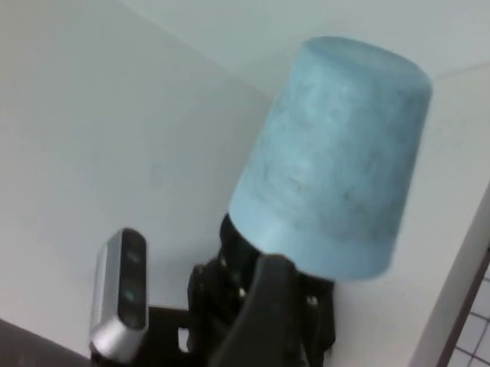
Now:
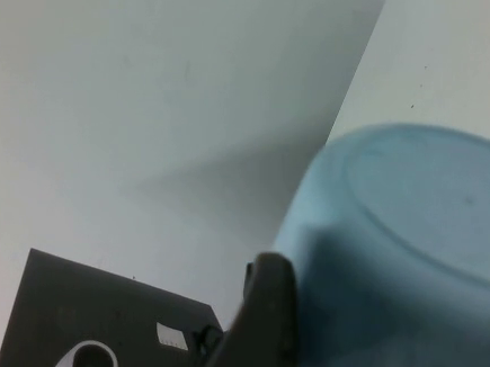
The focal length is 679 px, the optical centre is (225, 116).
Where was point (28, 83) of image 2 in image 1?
[10, 158]
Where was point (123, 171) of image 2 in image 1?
[82, 249]
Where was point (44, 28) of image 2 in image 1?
[32, 111]
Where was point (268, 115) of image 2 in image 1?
[219, 213]
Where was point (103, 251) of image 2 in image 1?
[51, 325]
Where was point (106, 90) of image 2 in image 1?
[78, 173]
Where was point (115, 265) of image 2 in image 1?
[61, 340]
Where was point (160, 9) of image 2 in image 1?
[136, 108]
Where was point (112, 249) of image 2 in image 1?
[60, 324]
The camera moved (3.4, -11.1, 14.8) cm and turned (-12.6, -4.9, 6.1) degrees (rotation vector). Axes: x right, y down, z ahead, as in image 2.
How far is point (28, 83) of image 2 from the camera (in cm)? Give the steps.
Same point in image 1: (10, 158)
Lens distortion: small
Without the rotation = (10, 158) rotated by (12.6, 4.9, -6.1) degrees = (69, 28)
Disparity in y = 28 - 83 = -55 px
Pixels from centre = 28 - 116 = -88 px
Depth = (focal length * move down - pixels from centre * move ahead) / disparity = (679 * (-11.1) - (-88) * 14.8) / (-55) = (-7536.9 - (-1302.4)) / (-55) = -6234.5 / (-55) = 113.4 cm
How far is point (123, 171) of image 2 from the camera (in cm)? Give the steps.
Same point in image 1: (82, 249)
Lens distortion: small
Without the rotation = (82, 249) rotated by (12.6, 4.9, -6.1) degrees = (151, 108)
Disparity in y = 108 - 171 = -63 px
Pixels from centre = 108 - 116 = -8 px
Depth = (focal length * move down - pixels from centre * move ahead) / disparity = (679 * (-11.1) - (-8) * 14.8) / (-63) = (-7536.9 - (-118.4)) / (-63) = -7418.5 / (-63) = 117.8 cm
